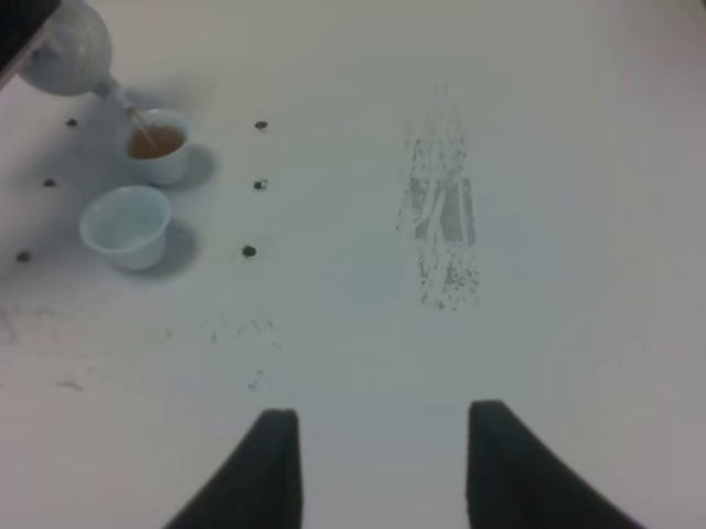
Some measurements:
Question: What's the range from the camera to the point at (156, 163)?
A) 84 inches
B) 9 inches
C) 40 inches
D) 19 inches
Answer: D

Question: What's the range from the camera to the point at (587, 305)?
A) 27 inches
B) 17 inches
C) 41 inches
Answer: B

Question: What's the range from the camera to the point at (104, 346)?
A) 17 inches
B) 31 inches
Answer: A

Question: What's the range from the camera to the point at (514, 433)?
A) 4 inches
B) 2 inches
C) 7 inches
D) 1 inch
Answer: A

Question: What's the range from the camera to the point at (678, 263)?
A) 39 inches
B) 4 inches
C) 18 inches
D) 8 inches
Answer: C

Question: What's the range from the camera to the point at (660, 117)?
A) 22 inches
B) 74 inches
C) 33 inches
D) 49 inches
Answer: A

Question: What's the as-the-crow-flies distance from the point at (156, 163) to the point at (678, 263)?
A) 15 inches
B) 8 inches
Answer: A

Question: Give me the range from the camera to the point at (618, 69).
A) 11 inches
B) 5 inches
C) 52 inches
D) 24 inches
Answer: D

